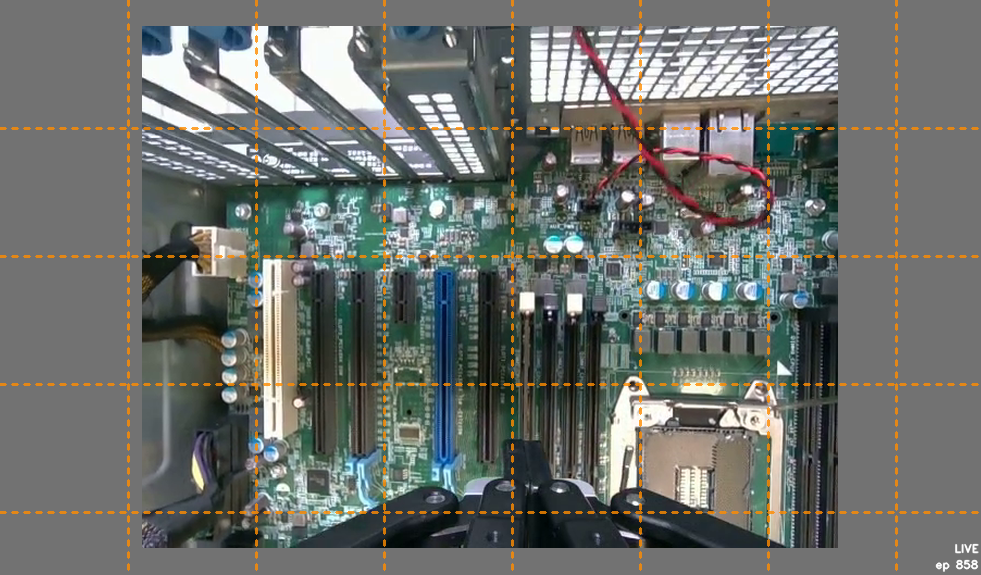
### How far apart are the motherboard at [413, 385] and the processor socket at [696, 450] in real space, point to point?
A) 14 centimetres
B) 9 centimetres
A) 14 centimetres

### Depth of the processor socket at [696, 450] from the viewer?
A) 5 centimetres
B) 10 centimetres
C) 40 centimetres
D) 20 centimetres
D) 20 centimetres

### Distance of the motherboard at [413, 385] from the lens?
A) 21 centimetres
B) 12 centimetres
A) 21 centimetres

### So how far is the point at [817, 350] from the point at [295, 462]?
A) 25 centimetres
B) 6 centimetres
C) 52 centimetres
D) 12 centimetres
A) 25 centimetres

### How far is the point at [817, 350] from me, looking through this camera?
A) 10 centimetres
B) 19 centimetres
B) 19 centimetres

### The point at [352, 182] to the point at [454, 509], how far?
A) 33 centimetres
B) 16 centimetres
B) 16 centimetres

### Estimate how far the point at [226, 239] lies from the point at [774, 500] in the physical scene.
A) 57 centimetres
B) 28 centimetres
B) 28 centimetres

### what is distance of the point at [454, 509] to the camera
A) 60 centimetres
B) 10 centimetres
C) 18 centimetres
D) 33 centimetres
B) 10 centimetres

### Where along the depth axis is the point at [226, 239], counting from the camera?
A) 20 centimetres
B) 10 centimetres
A) 20 centimetres

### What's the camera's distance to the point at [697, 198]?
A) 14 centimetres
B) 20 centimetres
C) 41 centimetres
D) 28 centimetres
B) 20 centimetres

